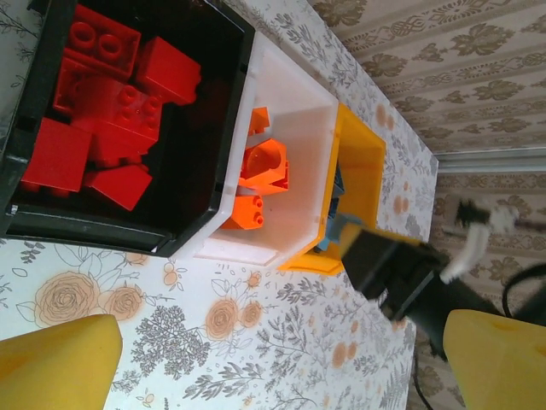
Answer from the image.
the black bin at (186, 162) L/R of the fingertips: Left.
the black bin at (186, 162) offset from the jaw tips along pointing direction: 0.171 m.
